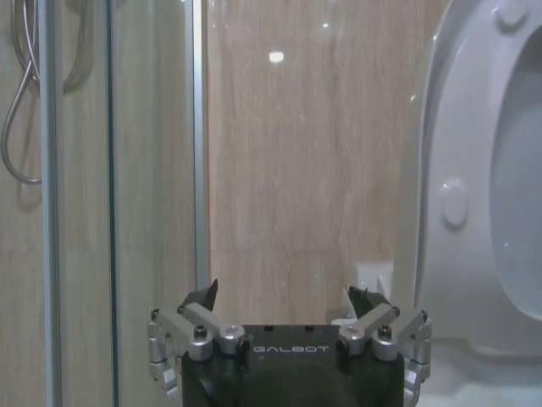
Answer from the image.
real distance the point at (x=362, y=193) to the point at (x=303, y=181) - 16 cm
the point at (x=303, y=181) depth value - 75 cm
the point at (x=387, y=240) depth (from camera) - 74 cm
the point at (x=190, y=71) depth (from camera) - 73 cm
